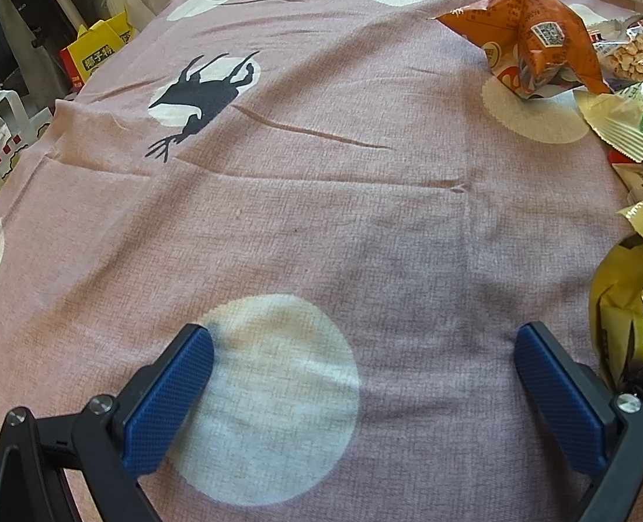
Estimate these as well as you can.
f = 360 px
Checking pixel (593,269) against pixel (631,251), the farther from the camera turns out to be pixel (593,269).
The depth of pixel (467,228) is 12.0 cm.
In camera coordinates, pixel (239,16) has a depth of 23.9 cm.
